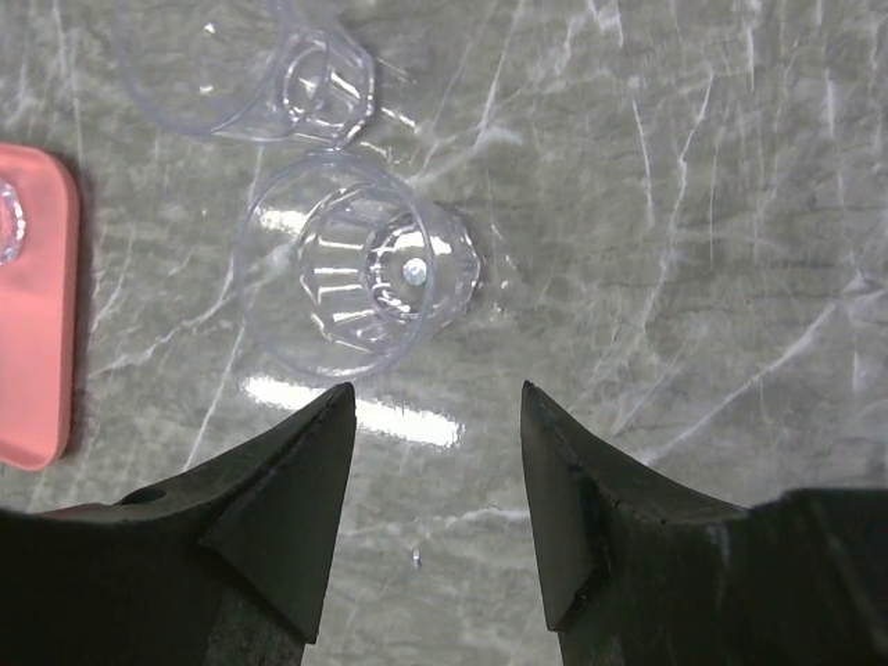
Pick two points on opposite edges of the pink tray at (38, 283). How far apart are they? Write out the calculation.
True size ~ 21.8 cm
Edge pixels: (39, 151), (39, 468)
Size in the image = 468 - 151 = 317 px
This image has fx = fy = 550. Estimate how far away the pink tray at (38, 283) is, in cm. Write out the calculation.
Distance = focal length * true size / size in the image = 550 * 21.8 / 317 = 37.8 cm
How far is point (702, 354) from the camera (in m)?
0.245
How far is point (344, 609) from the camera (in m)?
0.324
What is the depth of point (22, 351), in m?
0.384
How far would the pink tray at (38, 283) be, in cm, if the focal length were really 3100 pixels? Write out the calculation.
Distance = focal length * true size / size in the image = 3100 * 21.8 / 317 = 213.2 cm
